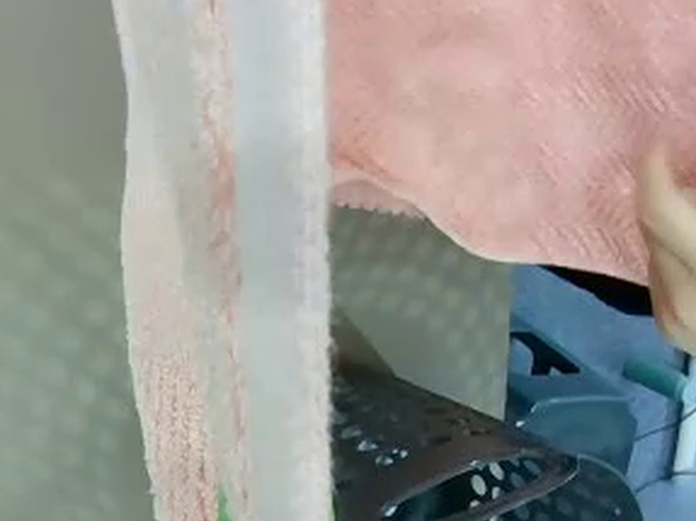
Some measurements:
farther from viewpoint the spot at pixel (546, 304) vs the spot at pixel (430, 461): spot at pixel (546, 304)
distance camera to the spot at pixel (539, 408) (inches): 49.4
the spot at pixel (59, 311) distance from lens (inches): 18.8
